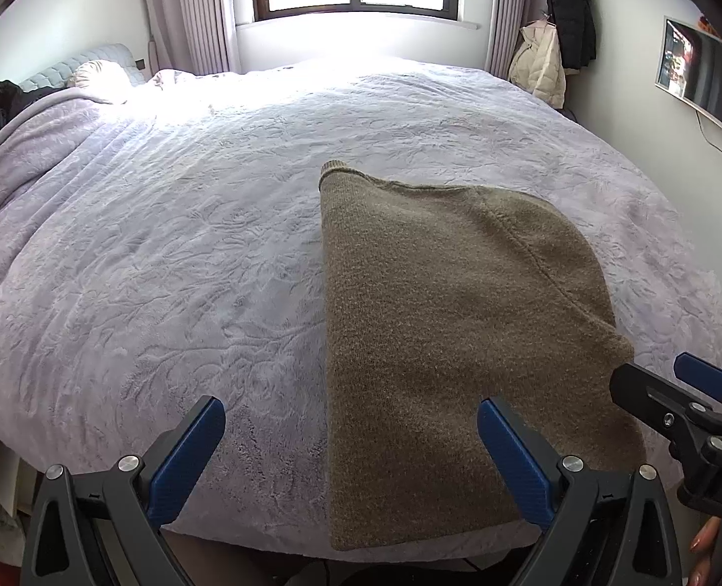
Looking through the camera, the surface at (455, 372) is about 6 inches away.
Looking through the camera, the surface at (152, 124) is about 28 inches away.
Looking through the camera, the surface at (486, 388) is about 6 inches away.
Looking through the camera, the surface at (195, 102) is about 33 inches away.
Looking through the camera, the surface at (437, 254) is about 8 inches away.
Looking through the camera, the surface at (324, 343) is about 8 inches away.
